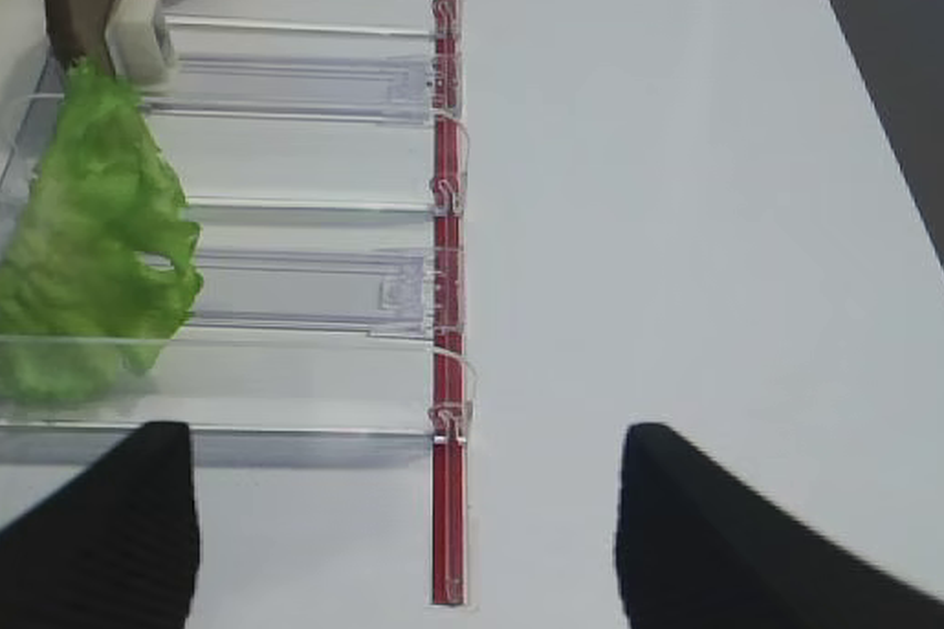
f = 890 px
Prompt: Does a 9 cm opening suffice to grasp the lettuce leaf across its width? Reply YES or NO.
Response: YES

Prompt: Which of the lettuce leaf and the red strip is at the front, depth-wise? Reply in plain English.
Response: The lettuce leaf, I think.

